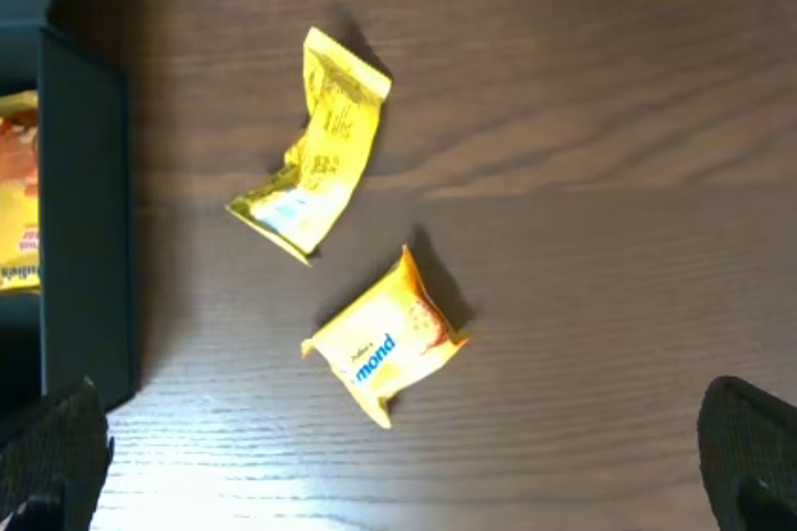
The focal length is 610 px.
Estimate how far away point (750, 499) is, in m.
0.08
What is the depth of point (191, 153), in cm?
34.1
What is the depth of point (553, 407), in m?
0.33
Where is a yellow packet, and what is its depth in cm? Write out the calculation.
Position in the image: (292, 208)
Opposite edges: (272, 239), (357, 56)
Apparent size = √((357 − 272)² + (239 − 56)²) = 202 px
Actual size ≈ 10.6 cm
Depth = focal length × actual size ÷ apparent size = 610 × 10.6 ÷ 202 = 32.0 cm
